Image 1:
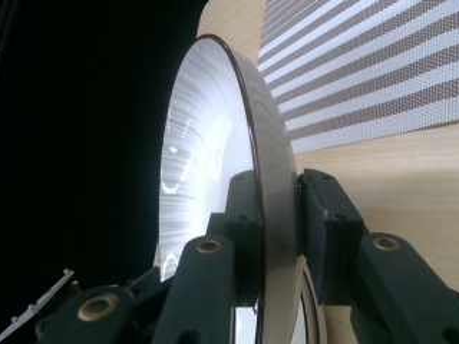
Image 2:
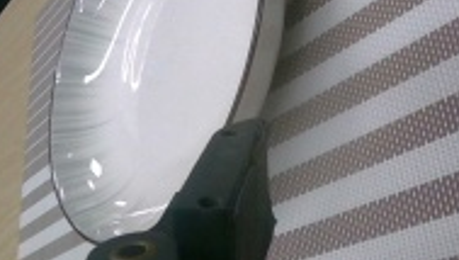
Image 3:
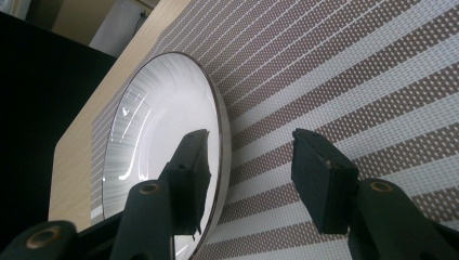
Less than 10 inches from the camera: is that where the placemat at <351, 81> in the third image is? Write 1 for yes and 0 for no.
1

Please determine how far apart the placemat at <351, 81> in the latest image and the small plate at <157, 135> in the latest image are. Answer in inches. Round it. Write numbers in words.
seven inches

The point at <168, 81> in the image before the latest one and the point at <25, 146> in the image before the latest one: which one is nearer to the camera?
the point at <168, 81> in the image before the latest one

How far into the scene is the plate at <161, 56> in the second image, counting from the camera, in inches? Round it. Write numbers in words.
eleven inches

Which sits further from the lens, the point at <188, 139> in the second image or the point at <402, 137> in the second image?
the point at <188, 139> in the second image

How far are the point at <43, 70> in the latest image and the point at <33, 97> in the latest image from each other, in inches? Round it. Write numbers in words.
six inches

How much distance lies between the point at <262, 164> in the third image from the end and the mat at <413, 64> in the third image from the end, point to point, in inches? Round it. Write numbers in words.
seven inches

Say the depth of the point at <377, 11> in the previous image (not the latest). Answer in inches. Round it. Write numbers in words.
seven inches

